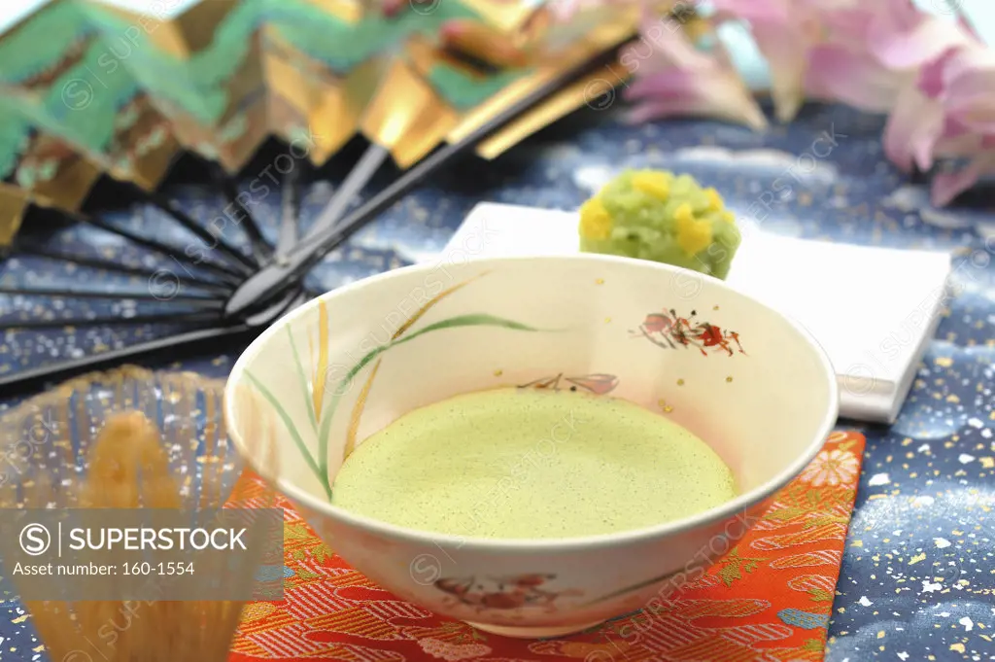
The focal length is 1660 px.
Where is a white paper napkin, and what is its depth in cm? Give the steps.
Pixel: (795, 283)
Endpoints: (468, 215), (935, 331)
Span in the image = sqrt((935 - 468)**2 + (331 - 215)**2) = 481 px
Actual span ~ 12.9 cm
Depth = focal length * actual span / span in the image = 1660 * 12.9 / 481 = 44.5 cm
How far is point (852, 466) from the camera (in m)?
0.384
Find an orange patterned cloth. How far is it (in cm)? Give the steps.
Pixel: (669, 631)
Endpoints: (236, 636), (838, 572)
Span in the image = sqrt((838 - 236)**2 + (636 - 572)**2) = 605 px
Actual span ~ 12.3 cm
Depth = focal length * actual span / span in the image = 1660 * 12.3 / 605 = 33.7 cm
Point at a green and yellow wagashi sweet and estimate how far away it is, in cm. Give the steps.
Pixel: (662, 222)
Endpoints: (580, 208), (739, 236)
Span in the image = sqrt((739 - 580)**2 + (236 - 208)**2) = 161 px
Actual span ~ 4.0 cm
Depth = focal length * actual span / span in the image = 1660 * 4.0 / 161 = 41.2 cm
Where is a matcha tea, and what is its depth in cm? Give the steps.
Pixel: (531, 466)
Endpoints: (340, 471), (726, 466)
Span in the image = sqrt((726 - 340)**2 + (471 - 466)**2) = 386 px
Actual span ~ 8.2 cm
Depth = focal length * actual span / span in the image = 1660 * 8.2 / 386 = 35.3 cm
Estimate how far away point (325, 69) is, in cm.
53.9
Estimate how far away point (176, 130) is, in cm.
50.7
